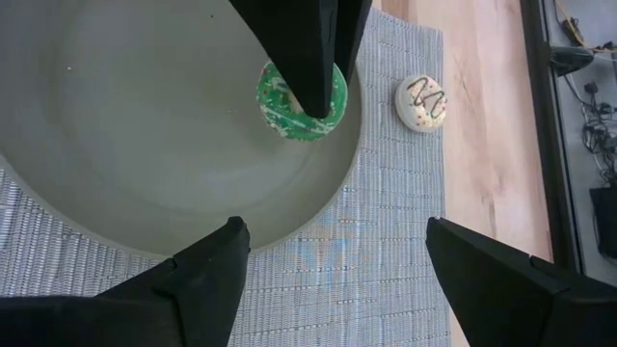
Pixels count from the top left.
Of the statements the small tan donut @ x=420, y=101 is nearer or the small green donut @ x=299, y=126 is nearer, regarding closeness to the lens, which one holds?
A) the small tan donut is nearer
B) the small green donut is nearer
B)

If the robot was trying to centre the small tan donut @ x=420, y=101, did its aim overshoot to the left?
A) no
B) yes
B)

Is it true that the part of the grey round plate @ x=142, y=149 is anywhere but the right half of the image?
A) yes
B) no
A)

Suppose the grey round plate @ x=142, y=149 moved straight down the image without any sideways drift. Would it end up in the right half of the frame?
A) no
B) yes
A)

